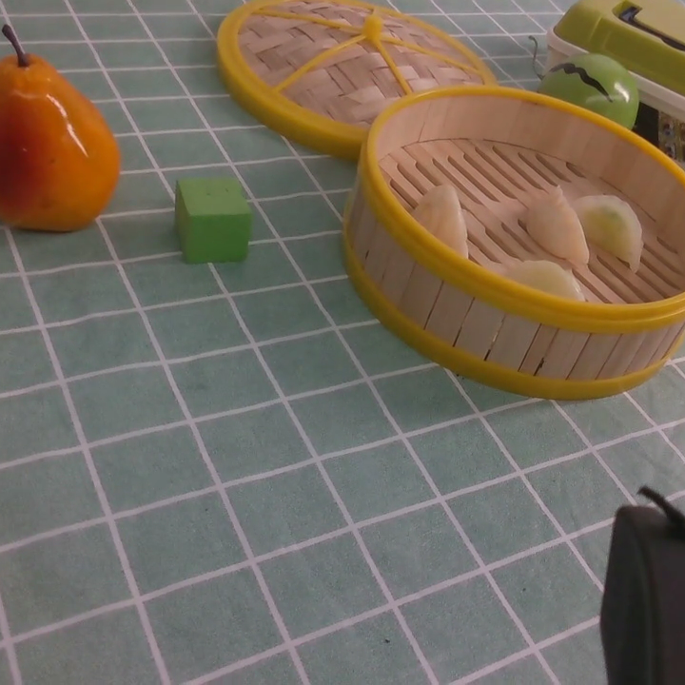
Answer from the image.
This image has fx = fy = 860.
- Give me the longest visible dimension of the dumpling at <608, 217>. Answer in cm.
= 5.1
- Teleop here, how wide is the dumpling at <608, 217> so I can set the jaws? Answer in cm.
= 3.5
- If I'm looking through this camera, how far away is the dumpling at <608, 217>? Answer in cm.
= 54.2
